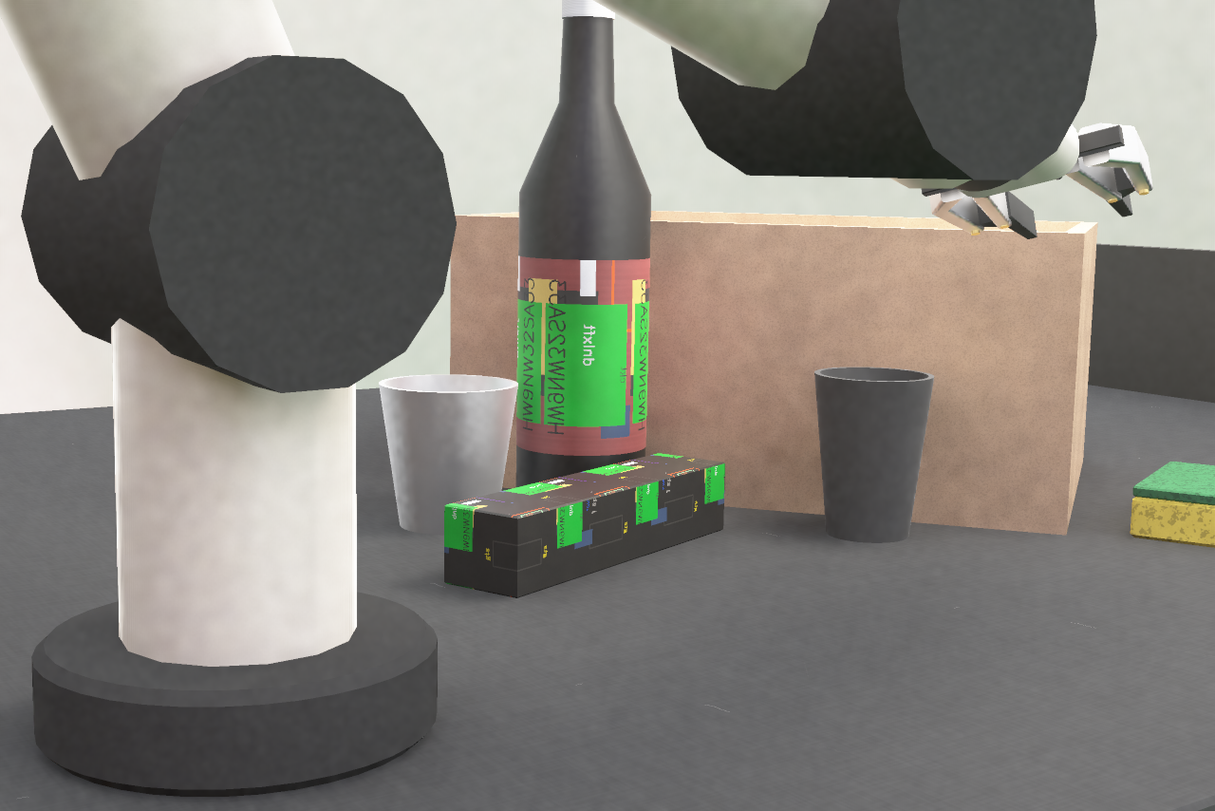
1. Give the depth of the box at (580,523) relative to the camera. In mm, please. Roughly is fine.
791
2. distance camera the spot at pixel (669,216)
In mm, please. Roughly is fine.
1218
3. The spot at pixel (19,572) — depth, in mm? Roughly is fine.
786
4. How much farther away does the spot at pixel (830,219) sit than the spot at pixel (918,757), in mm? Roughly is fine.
622
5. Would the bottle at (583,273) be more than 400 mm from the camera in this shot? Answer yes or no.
Yes.
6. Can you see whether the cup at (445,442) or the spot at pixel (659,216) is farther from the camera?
spot at pixel (659,216)
